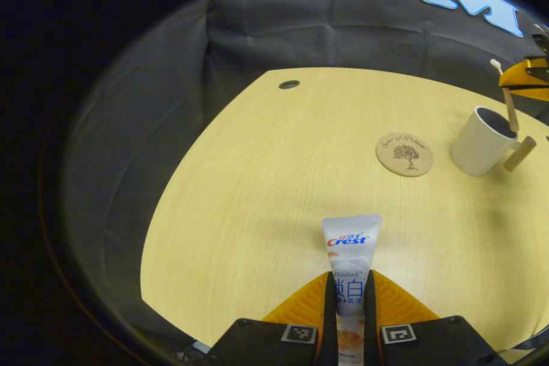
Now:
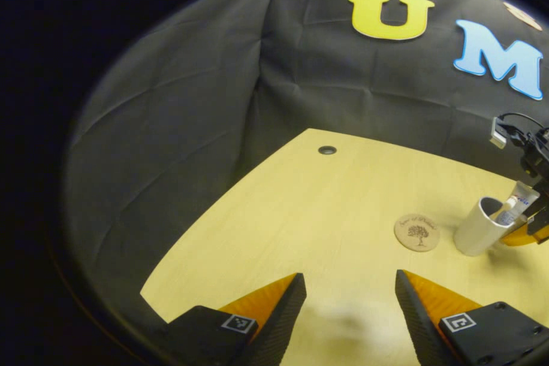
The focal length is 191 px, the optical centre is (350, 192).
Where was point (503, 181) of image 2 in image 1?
[494, 103]
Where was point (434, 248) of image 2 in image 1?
[429, 171]
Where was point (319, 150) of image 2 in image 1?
[280, 86]
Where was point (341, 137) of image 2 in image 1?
[303, 71]
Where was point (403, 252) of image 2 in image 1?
[390, 178]
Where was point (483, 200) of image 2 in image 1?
[480, 110]
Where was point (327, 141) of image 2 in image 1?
[288, 76]
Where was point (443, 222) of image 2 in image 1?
[434, 139]
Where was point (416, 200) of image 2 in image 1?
[398, 119]
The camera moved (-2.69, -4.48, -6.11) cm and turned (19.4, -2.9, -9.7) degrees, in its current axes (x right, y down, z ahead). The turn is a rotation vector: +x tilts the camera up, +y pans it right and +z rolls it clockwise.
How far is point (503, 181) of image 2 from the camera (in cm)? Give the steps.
Same point in image 1: (494, 103)
Lens distortion: too large to triangulate
Estimated depth ≈ 52.9 cm
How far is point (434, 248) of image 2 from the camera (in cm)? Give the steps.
Same point in image 1: (429, 171)
Lens distortion: too large to triangulate
Estimated depth ≈ 33.6 cm
